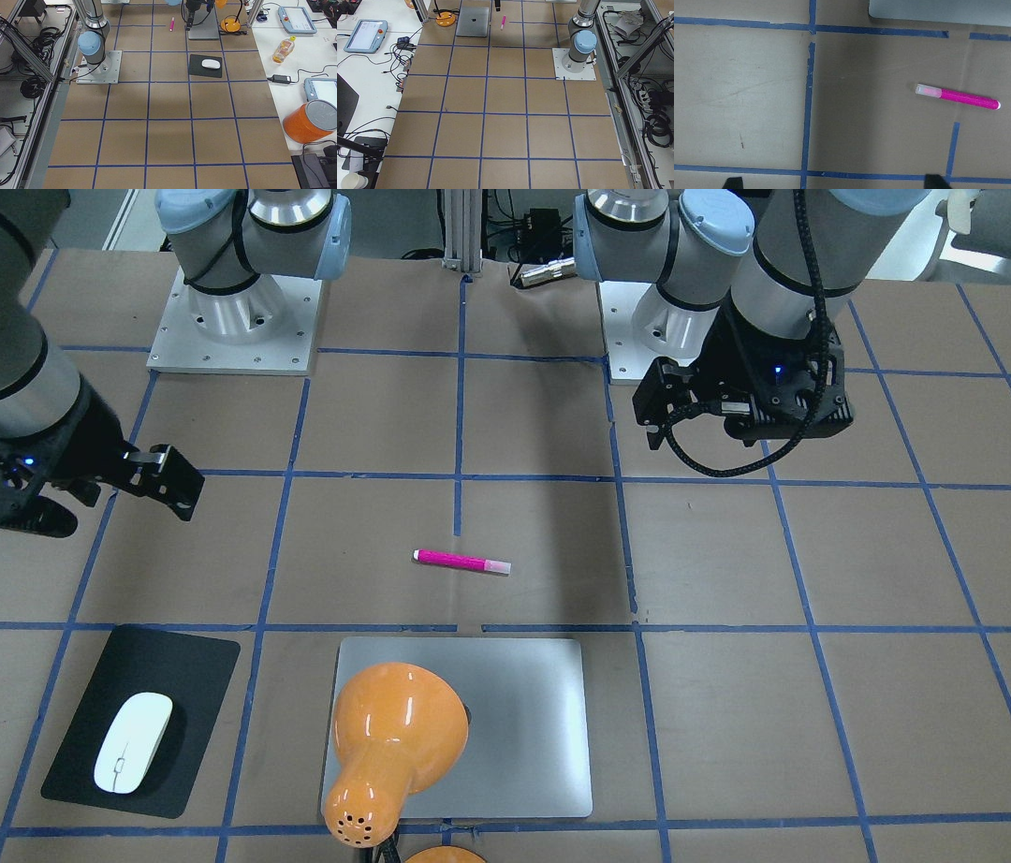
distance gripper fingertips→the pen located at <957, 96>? 36.4 cm
